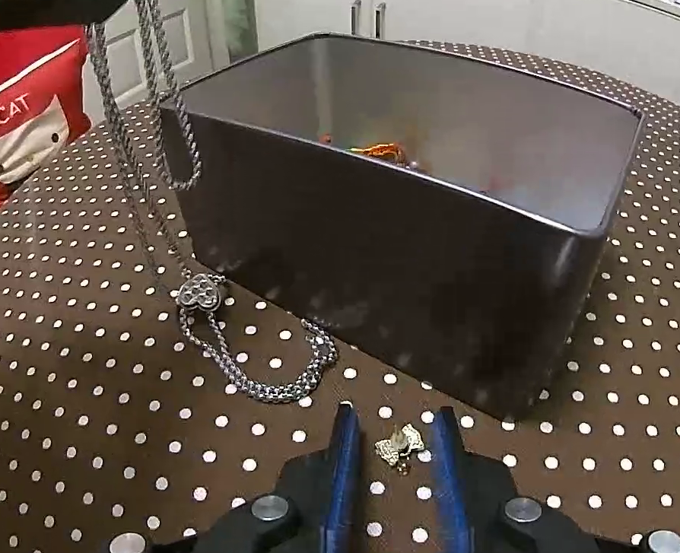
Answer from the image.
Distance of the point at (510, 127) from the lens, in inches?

6.5 inches

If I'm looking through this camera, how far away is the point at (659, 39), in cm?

62.9 centimetres

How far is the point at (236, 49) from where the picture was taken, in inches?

87.2 inches

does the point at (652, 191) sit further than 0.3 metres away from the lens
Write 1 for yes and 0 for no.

0

